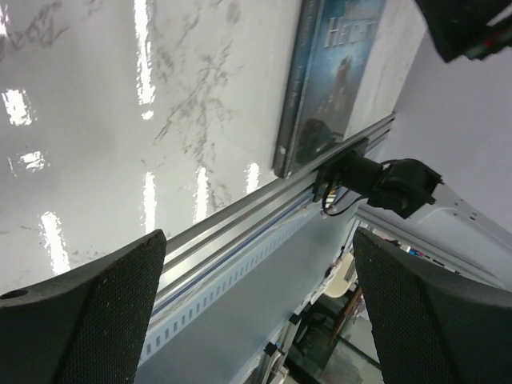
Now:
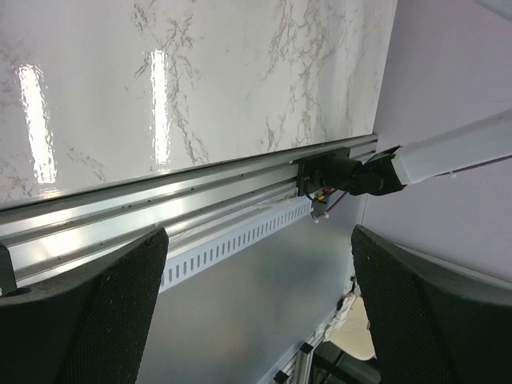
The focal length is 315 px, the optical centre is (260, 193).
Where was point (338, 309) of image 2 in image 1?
[325, 277]
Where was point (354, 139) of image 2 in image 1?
[373, 126]
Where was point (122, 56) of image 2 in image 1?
[139, 123]
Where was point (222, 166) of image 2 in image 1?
[243, 201]
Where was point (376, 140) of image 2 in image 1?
[393, 119]
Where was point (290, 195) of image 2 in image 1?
[306, 203]
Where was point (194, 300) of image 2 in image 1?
[204, 327]
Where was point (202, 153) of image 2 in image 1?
[224, 197]
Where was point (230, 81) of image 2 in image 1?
[265, 109]
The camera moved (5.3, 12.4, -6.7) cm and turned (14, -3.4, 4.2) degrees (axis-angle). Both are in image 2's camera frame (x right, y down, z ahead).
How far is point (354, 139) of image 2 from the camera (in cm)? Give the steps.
Match in image 1: (373, 126)
Lens distortion: small
Corrected for the turn = (373, 126) rotated by (-14, 3.4, -4.2) degrees = (389, 195)
Disparity in y = 195 - 139 = 56 px
Pixels from centre = 195 - 193 = 2 px
Depth = (focal length × move down - pixels from centre × move ahead) / disparity = (315 × 12.4 - 2 × (-6.7)) / 56 = (3906 - (-13.4)) / 56 = 3919.4 / 56 = 70.0 cm
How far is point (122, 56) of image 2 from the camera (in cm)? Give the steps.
Match in image 1: (139, 123)
Lens distortion: small
Corrected for the turn = (139, 123) rotated by (-14, 3.4, -4.2) degrees = (160, 210)
Disparity in y = 210 - 56 = 154 px
Pixels from centre = 210 - 193 = 17 px
Depth = (focal length × move down - pixels from centre × move ahead) / disparity = (315 × 12.4 - 17 × (-6.7)) / 154 = (3906 - (-113.9)) / 154 = 4019.9 / 154 = 26.1 cm
